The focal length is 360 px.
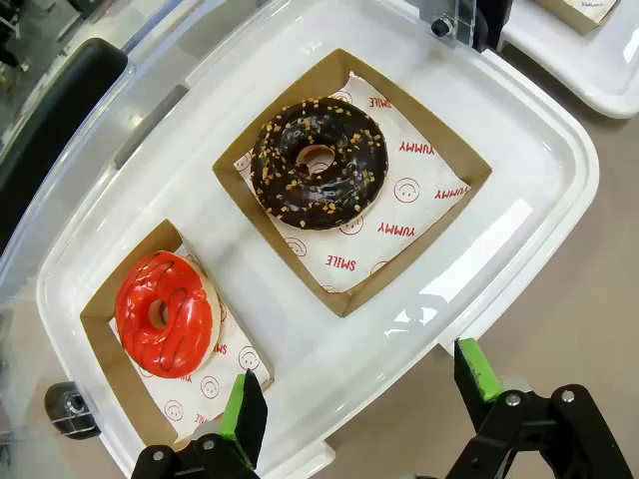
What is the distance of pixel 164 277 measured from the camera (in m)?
0.24

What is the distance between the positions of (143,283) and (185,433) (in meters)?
0.13

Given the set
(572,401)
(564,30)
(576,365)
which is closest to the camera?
(572,401)

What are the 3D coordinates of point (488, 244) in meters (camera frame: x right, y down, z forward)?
(0.115, 0.001, 0.228)

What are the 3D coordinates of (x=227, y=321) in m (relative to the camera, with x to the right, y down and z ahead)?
(-0.066, 0.055, 0.250)

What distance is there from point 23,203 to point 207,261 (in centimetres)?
19.7

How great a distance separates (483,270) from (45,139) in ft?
0.79

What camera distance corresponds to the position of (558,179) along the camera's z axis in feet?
0.71

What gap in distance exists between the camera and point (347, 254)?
24.9 centimetres

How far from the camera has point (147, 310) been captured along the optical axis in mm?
244

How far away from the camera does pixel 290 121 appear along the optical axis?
0.24 meters

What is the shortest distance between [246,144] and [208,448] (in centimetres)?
21.4

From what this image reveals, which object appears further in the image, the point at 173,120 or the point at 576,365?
the point at 173,120

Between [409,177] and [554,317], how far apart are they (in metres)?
0.15

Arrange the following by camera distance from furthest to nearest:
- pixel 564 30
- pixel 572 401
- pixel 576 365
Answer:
pixel 564 30, pixel 576 365, pixel 572 401

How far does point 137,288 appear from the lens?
243 millimetres

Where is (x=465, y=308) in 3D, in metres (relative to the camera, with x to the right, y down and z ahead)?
(0.092, 0.041, 0.213)

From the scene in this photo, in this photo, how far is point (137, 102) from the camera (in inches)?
11.14

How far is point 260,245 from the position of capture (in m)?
0.26

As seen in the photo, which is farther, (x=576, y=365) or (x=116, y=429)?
(x=116, y=429)

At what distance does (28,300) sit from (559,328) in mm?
527

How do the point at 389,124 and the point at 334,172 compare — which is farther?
the point at 389,124

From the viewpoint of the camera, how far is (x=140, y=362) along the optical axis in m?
0.24
